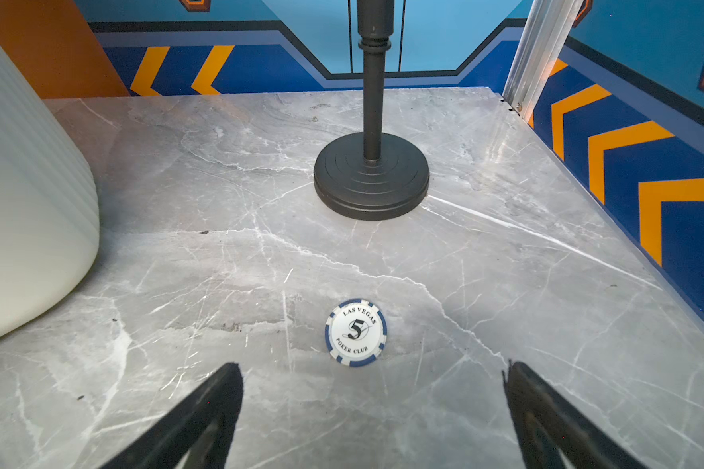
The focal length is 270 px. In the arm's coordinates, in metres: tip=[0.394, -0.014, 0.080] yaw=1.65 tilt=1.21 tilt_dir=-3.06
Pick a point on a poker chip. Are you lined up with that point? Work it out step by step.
Poker chip: pixel (357, 328)
Where the gripper would land if lowered straight down: (368, 414)
Gap right in the picture ≈ -0.009 m
Gap up in the picture ≈ 0.044 m
Picture right, in the arm's axes = (cos(yaw), sin(yaw)) = (cos(1.65), sin(1.65)) = (-0.079, 0.997)
Picture up, in the arm's axes = (-sin(yaw), cos(yaw)) = (-0.997, -0.079)
Move = gap right * picture right + gap up * picture up = -0.009 * (-0.079, 0.997) + 0.044 * (-0.997, -0.079) = (-0.043, -0.012) m
Target = tip + move = (0.394, -0.014) + (-0.043, -0.012) = (0.351, -0.026) m
Distance to move = sqrt((-0.043)^2 + (-0.012)^2) = 0.045 m
Lined up (within 0.02 m)? 0.045 >= 0.02, so no
